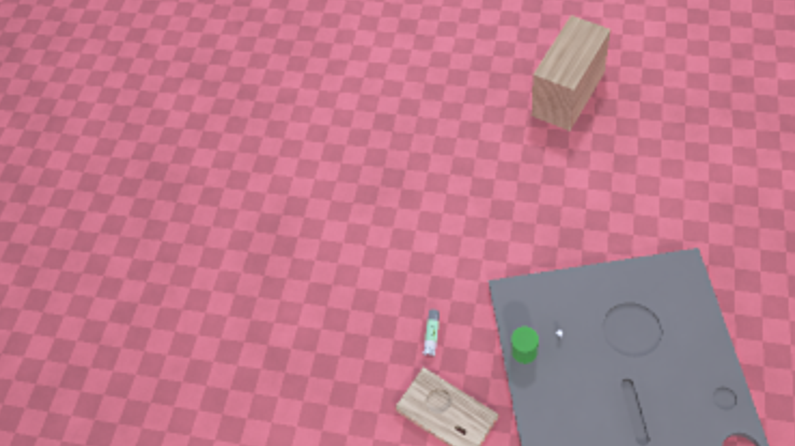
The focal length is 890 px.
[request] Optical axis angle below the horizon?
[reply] 59°
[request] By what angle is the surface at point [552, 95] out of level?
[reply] 89°
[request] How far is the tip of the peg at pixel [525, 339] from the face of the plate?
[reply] 2.7 cm
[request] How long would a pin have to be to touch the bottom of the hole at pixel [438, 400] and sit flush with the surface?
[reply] 0.6 cm
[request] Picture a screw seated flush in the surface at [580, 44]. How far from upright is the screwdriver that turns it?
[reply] 0°
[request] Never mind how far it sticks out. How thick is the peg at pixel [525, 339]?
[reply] 2.4 cm
